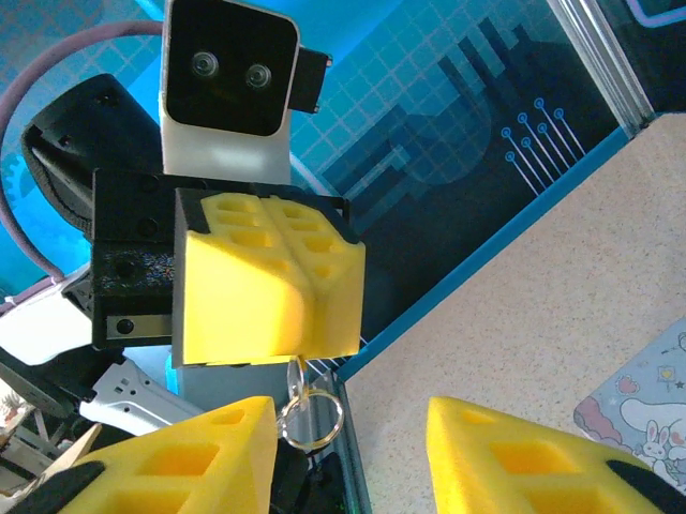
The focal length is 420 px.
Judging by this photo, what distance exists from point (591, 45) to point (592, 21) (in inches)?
1.47

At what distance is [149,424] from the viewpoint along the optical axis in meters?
0.44

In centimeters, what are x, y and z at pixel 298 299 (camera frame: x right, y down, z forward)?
(-1.0, 0.8, 9.1)

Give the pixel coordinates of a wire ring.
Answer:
[313, 420]

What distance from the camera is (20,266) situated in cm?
72.3

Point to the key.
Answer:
(294, 375)

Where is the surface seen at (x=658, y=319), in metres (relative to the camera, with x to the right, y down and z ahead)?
(0.327, 0.061, 0.432)

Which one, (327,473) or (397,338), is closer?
(327,473)

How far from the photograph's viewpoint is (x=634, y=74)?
697 mm

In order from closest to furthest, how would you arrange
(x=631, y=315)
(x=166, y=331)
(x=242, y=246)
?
1. (x=242, y=246)
2. (x=166, y=331)
3. (x=631, y=315)

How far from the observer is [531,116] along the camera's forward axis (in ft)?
2.42

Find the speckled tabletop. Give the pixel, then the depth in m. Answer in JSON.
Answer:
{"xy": [557, 311], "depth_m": 0.536}

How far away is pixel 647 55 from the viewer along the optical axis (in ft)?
2.15

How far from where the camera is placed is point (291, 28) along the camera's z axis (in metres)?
0.14

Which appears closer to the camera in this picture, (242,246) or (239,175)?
(242,246)

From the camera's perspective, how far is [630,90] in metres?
0.71

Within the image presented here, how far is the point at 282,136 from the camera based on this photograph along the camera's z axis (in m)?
0.16

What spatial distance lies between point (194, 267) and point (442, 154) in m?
0.70

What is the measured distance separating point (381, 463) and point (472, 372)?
0.565ft

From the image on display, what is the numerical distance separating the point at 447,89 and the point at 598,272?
1.252ft
